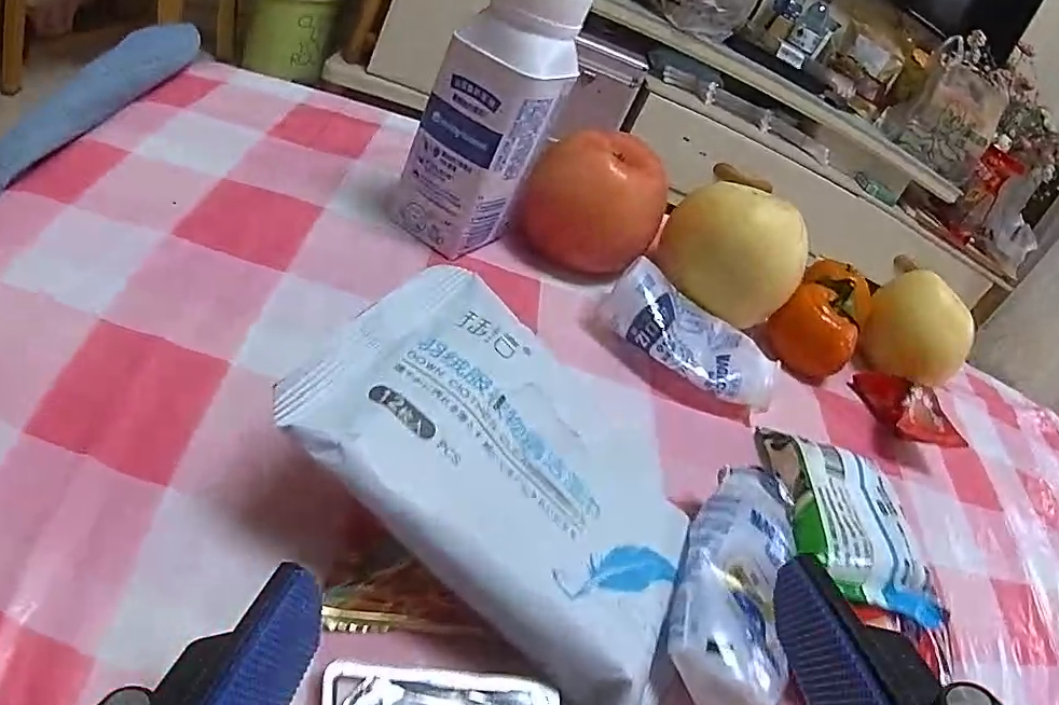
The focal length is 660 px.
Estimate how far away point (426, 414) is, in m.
0.16
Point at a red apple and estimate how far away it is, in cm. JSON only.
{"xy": [594, 195], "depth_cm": 30.2}
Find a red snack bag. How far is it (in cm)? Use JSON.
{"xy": [911, 410], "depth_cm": 33.5}
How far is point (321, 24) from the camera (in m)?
1.20
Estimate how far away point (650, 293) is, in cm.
29.2
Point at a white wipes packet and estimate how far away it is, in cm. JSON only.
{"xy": [438, 404], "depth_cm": 16.6}
